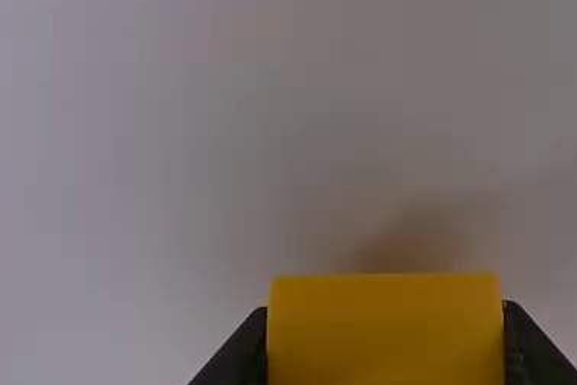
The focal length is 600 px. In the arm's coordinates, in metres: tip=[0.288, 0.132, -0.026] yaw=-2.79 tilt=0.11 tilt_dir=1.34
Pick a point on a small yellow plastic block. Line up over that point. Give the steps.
Small yellow plastic block: at (386, 375)
Spot straight below the gripper: (384, 338)
Error right in the picture ≈ 0.001 m
Error up in the picture ≈ 0.009 m, after correcting for the viewing angle (in raw pixels, the point is below the landing spot)
Picture right, in the arm's axes = (cos(yaw), sin(yaw)) = (cos(-2.79), sin(-2.79)) = (-0.939, -0.344)
Picture up, in the arm's axes = (-sin(yaw), cos(yaw)) = (0.344, -0.939)
Move = error right × picture right + error up × picture up = 0.001 × (-0.939, -0.344) + 0.009 × (0.344, -0.939) = (0.002, -0.009) m
New position = tip + move = (0.288, 0.132) + (0.002, -0.009) = (0.290, 0.123) m
Distance to move = √(0.002² + (-0.009)²) = 0.009 m
Lined up before the move (within 0.02 m)? 0.009 < 0.02, so yes
